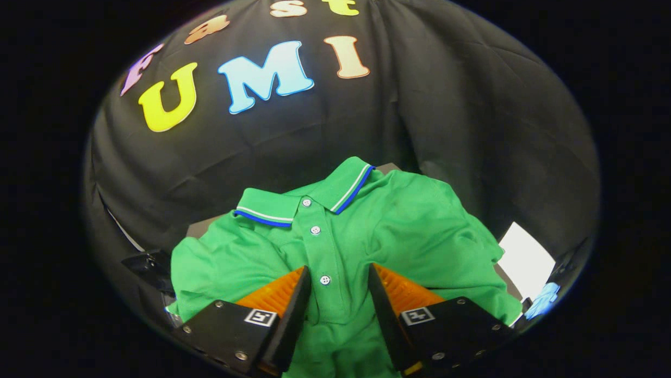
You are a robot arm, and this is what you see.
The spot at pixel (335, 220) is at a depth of 17 cm.
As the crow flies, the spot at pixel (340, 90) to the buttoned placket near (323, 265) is 75 cm.
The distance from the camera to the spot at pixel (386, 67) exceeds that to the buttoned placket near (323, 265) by 50 cm.
